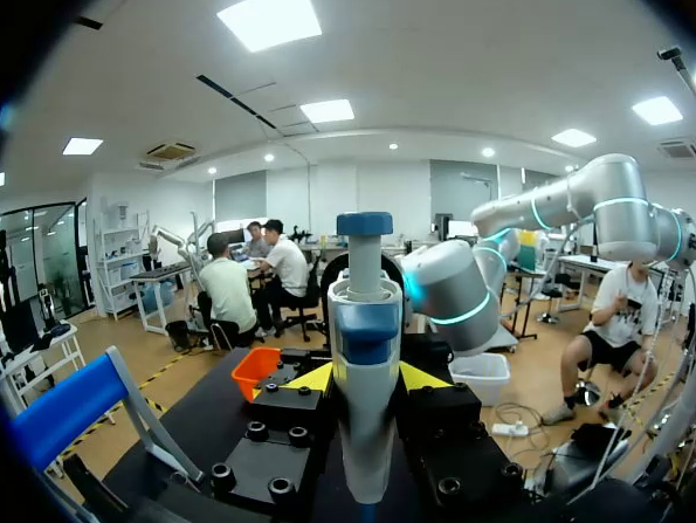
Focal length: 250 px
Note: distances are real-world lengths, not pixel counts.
A straight line from the spot at pixel x=448, y=100 to the spot at pixel x=207, y=157 would be 4.0 meters long.
Between the spot at pixel x=305, y=179 and the spot at pixel x=448, y=100, the one lying at greater depth is the spot at pixel x=305, y=179.
As far as I can tell, the spot at pixel x=370, y=183 is 5.2 meters from the camera.
Of the spot at pixel x=269, y=163 and the spot at pixel x=207, y=157, nearest the camera position is the spot at pixel x=207, y=157.
Seen from the camera, the spot at pixel x=394, y=163 lies at a depth of 5.0 meters.
The camera sees the spot at pixel x=365, y=181 at a depth of 5.2 meters.
